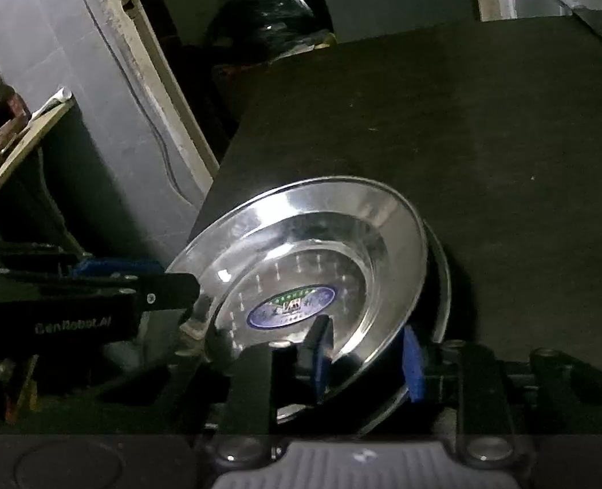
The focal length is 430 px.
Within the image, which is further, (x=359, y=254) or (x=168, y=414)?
(x=359, y=254)

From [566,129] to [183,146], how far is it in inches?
34.67

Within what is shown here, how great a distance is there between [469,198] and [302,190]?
11.0 cm

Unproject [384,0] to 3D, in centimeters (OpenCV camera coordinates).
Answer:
(20.5, -65.4, 99.0)

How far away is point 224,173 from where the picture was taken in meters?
0.378

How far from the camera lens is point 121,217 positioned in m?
1.171

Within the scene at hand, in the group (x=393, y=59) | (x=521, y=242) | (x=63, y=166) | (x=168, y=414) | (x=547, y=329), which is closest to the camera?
(x=168, y=414)

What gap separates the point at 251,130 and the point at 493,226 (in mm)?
270

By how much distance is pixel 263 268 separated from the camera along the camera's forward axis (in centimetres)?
22.9

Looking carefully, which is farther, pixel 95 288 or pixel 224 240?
pixel 224 240

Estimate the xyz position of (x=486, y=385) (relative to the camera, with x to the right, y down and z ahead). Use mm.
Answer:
(35, 28, 73)

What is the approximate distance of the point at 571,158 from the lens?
247 mm

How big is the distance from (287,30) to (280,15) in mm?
78

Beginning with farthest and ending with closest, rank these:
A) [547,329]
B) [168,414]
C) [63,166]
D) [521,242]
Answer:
[63,166]
[521,242]
[547,329]
[168,414]

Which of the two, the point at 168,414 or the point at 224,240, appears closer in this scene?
the point at 168,414

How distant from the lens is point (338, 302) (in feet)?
0.634

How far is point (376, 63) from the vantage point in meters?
0.442

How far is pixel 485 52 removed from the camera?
389mm

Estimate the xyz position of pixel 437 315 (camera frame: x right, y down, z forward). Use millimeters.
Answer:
(53, 29, 161)

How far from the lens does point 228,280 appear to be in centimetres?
23.0

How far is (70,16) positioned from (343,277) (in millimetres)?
923

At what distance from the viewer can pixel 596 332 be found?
16.6 cm

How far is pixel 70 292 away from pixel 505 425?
0.143 m
